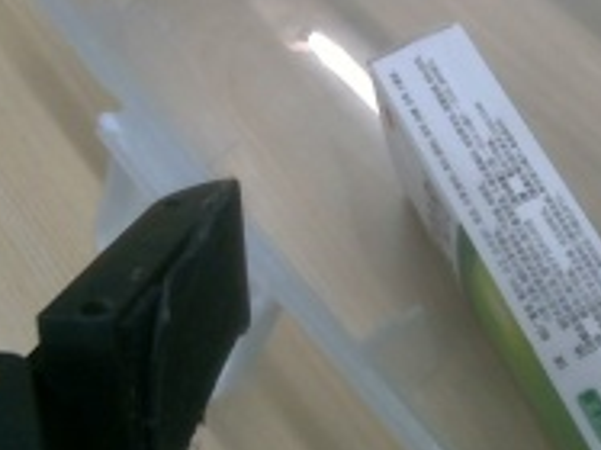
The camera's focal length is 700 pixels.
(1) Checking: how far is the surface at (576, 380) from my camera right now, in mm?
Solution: 145 millimeters
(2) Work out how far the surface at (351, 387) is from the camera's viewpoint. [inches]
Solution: 10.0 inches
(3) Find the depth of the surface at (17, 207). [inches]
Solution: 12.1 inches
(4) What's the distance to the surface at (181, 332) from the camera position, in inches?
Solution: 3.2 inches
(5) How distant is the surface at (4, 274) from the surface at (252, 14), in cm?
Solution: 14.6 centimeters
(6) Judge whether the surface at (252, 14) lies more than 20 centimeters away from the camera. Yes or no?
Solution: yes
